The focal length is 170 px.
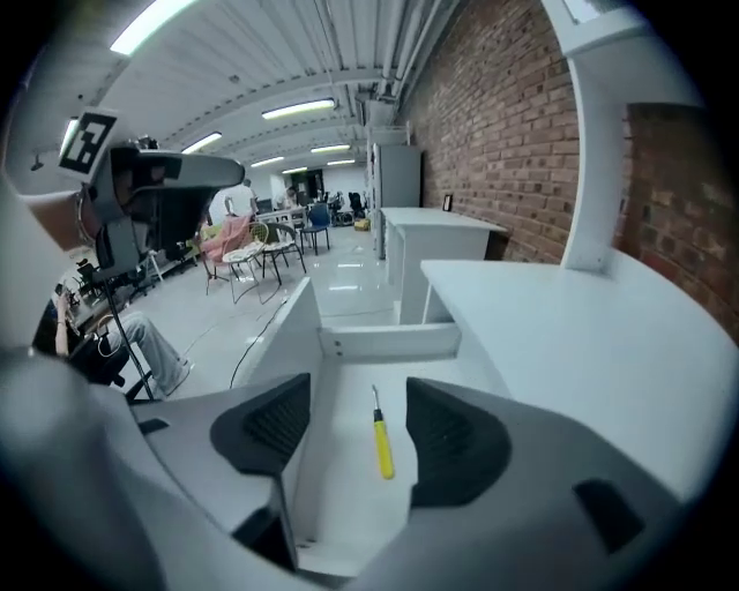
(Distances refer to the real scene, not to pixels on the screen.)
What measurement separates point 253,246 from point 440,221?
1857 mm

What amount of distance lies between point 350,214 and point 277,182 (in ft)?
7.376

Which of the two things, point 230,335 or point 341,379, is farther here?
point 230,335

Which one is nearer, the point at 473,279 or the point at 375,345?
the point at 473,279

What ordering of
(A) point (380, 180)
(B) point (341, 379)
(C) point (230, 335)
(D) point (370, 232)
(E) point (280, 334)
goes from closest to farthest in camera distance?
(E) point (280, 334) < (B) point (341, 379) < (C) point (230, 335) < (A) point (380, 180) < (D) point (370, 232)

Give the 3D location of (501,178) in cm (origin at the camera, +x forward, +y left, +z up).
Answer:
(71.4, -75.8, 64.1)

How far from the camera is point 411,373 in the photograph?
29.8cm

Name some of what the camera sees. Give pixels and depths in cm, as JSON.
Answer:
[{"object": "screwdriver", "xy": [380, 440], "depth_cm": 20.5}]

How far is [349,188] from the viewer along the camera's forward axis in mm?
4240

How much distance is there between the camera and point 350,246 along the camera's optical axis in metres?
3.034

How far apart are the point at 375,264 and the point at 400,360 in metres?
2.009

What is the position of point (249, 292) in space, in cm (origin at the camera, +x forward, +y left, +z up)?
(182.4, 133.5, 1.5)

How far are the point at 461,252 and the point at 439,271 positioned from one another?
0.729 meters

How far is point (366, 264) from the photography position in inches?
89.55

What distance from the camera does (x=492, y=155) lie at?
0.727 meters

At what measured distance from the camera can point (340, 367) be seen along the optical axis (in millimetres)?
320

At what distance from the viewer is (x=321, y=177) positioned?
407.7 cm

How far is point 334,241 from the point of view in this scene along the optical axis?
336.3cm
